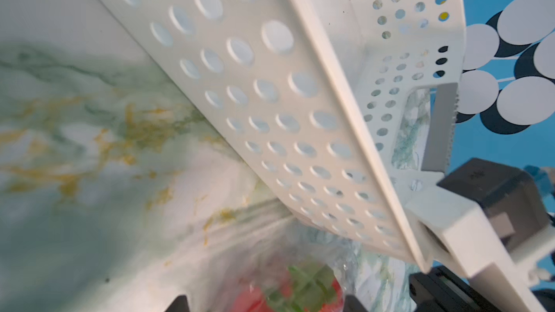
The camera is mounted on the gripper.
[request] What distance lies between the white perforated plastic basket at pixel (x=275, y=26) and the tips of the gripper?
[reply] About 8.8 cm from the white perforated plastic basket at pixel (x=275, y=26).
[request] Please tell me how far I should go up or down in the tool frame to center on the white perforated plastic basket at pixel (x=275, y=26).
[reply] In the gripper's own frame, the vertical correction needed to align with the white perforated plastic basket at pixel (x=275, y=26) is 8.7 cm up.
